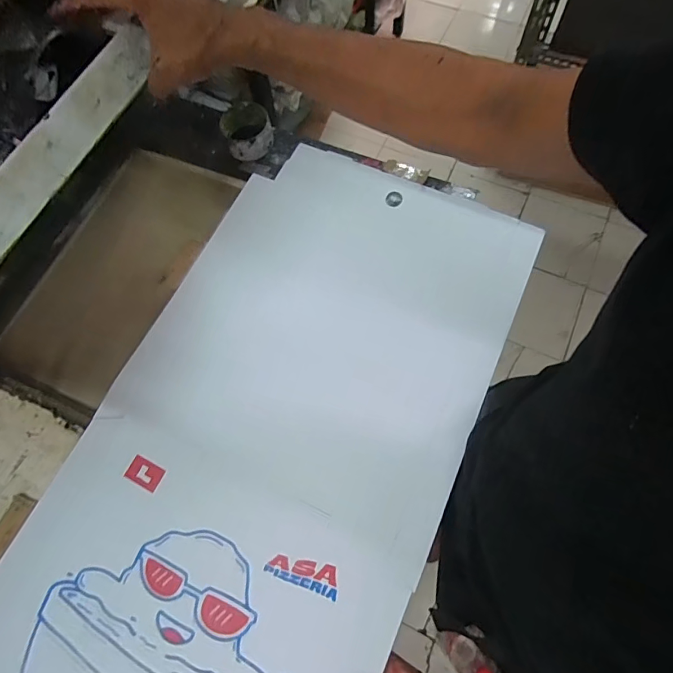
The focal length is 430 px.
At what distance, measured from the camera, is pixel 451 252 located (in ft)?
2.227

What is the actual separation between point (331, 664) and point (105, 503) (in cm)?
32.7

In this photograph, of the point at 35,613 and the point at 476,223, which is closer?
the point at 35,613

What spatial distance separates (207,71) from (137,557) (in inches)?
20.94

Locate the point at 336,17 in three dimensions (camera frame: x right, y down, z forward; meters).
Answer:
(0.001, -0.943, 1.272)

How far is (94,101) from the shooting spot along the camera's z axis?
14.21 inches

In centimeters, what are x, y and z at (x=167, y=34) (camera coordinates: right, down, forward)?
(-13.8, -24.6, 35.1)

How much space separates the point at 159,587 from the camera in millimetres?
503

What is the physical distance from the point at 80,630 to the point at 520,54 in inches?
65.47

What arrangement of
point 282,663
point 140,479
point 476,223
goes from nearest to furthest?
point 282,663, point 140,479, point 476,223

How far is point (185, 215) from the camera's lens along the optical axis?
0.741 m

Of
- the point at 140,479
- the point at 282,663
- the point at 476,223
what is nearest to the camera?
the point at 282,663

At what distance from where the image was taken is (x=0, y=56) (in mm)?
788

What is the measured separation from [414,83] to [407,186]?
33.2 centimetres

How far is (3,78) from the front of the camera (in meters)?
0.806

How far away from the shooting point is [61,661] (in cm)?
48.5

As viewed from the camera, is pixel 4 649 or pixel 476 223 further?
pixel 476 223

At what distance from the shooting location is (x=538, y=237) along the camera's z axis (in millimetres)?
659

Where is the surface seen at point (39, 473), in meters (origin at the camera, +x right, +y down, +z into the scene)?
(-0.387, 0.179, 0.561)

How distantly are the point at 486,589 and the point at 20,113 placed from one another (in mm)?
1103

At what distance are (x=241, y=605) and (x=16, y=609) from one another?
0.265 metres

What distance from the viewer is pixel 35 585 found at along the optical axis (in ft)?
1.672

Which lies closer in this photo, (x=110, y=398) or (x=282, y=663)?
(x=282, y=663)
